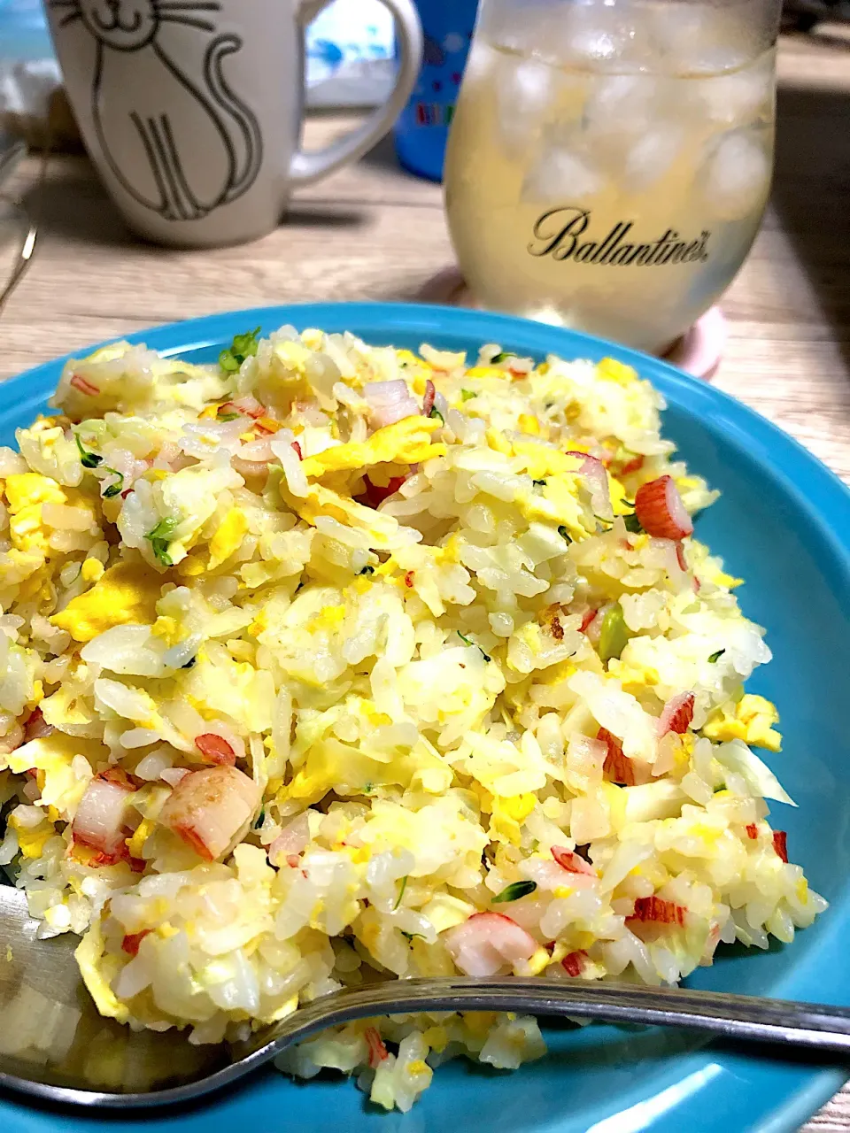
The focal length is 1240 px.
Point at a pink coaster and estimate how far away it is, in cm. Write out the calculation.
Position in the image: (680, 354)
Endpoints: (424, 286), (721, 349)
Size in pixels = sqrt((721 - 424)**2 + (349 - 286)**2) = 304 px
Actual size ~ 9.3 cm
Distance from the camera = focal length * actual size / size in pixels = 1240 * 9.3 / 304 = 37.9 cm
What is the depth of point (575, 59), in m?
0.315
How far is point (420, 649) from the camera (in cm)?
25.1
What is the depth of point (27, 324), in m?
0.390
